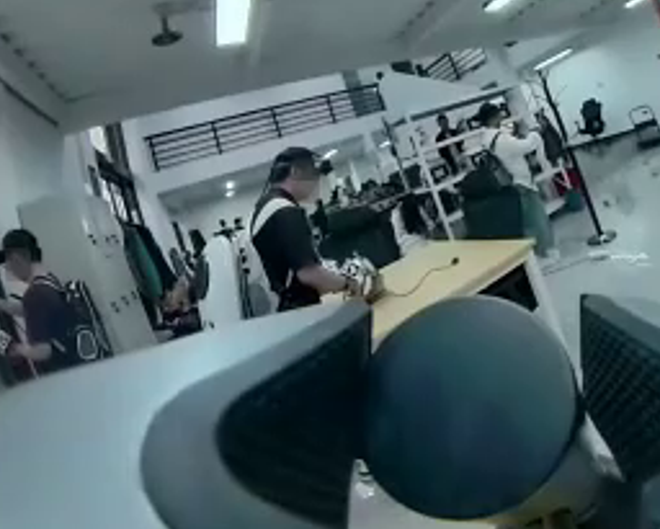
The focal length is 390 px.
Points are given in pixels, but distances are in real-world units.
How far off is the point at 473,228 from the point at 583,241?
186.5 cm

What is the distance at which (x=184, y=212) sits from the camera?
755.9 cm

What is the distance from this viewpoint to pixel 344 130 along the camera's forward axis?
16.560 ft

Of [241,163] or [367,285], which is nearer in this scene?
[367,285]

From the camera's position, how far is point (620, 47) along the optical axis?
3587 mm

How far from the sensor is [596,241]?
3080 millimetres

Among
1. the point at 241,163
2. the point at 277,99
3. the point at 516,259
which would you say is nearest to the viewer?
the point at 516,259

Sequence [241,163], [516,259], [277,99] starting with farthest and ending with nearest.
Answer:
[241,163] → [277,99] → [516,259]

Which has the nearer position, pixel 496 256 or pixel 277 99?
pixel 496 256

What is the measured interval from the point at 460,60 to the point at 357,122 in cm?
159.9

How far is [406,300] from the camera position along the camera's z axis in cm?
177.8

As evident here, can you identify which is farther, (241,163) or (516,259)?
(241,163)

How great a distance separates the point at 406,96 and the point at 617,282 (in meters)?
3.199

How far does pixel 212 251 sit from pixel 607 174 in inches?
197.00

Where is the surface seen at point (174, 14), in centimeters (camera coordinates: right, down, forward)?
(-123.8, -163.4, 249.1)

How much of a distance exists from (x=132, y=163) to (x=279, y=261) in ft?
22.768

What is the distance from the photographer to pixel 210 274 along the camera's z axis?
1.654m

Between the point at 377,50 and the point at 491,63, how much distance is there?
1.358m

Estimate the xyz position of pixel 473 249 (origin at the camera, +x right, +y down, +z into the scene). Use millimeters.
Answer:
(754, -56, 2062)

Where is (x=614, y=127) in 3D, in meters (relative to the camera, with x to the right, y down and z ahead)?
(3.924, -1.699, 4.242)

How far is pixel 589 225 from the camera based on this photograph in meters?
3.551

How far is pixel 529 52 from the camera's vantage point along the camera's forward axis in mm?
3974

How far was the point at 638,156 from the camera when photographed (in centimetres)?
409.4
